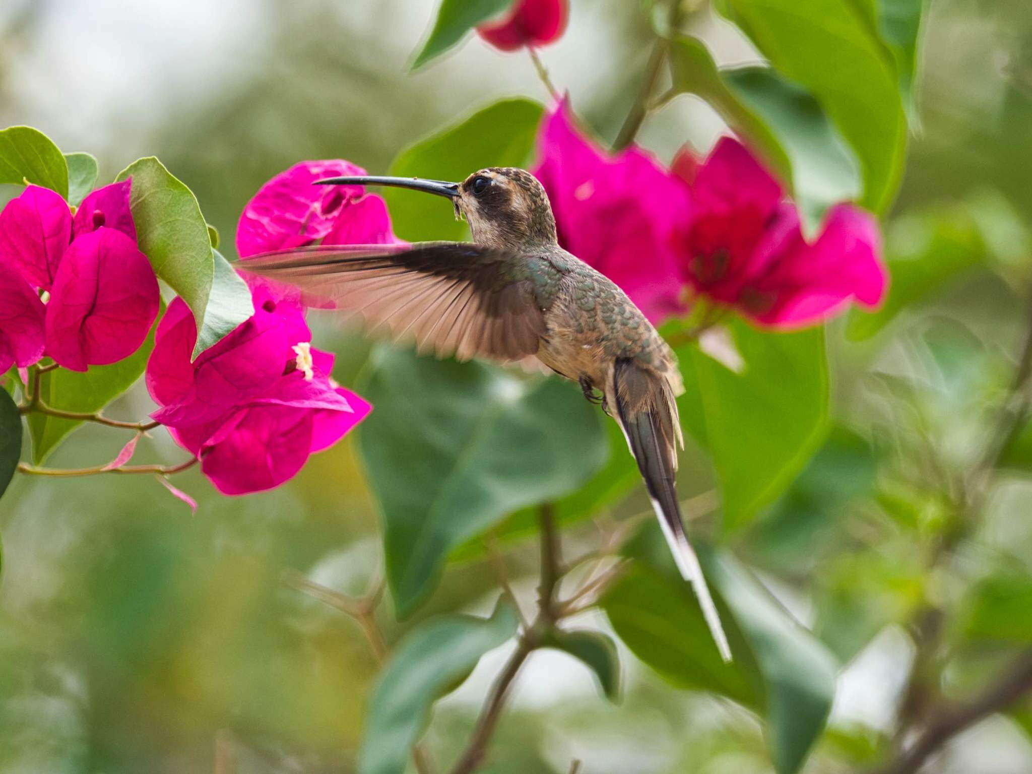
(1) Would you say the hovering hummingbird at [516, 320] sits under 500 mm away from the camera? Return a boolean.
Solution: true
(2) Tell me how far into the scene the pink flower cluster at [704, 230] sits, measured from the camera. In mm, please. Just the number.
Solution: 341
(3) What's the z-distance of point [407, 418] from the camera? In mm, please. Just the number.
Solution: 335
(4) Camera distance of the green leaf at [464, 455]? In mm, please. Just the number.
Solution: 333
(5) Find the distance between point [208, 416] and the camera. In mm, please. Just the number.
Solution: 247
